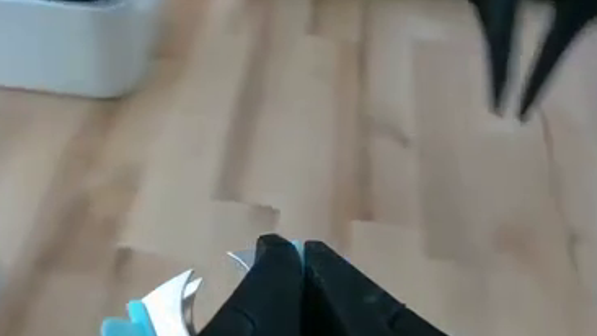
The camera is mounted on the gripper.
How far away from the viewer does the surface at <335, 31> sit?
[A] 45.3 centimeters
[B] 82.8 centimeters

[A] 45.3 centimeters

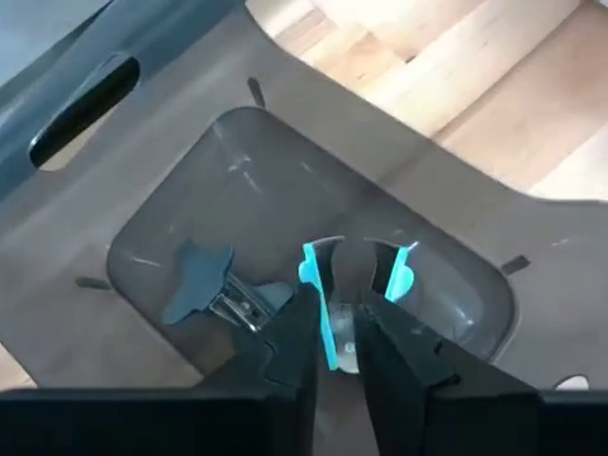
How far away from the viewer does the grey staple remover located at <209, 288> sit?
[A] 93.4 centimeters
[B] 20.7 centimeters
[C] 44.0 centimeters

[B] 20.7 centimeters

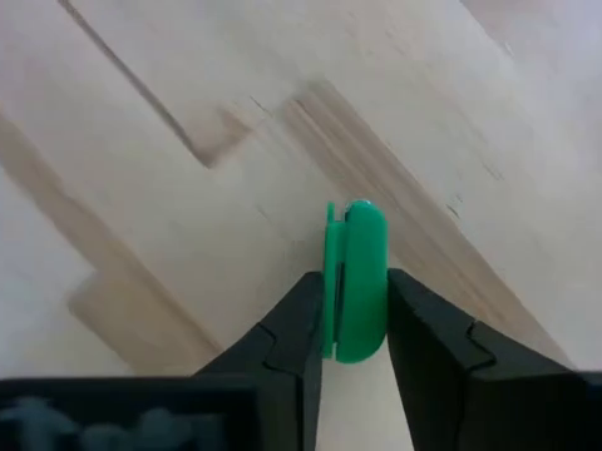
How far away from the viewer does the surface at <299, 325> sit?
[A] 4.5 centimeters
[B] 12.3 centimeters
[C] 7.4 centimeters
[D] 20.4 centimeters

[C] 7.4 centimeters

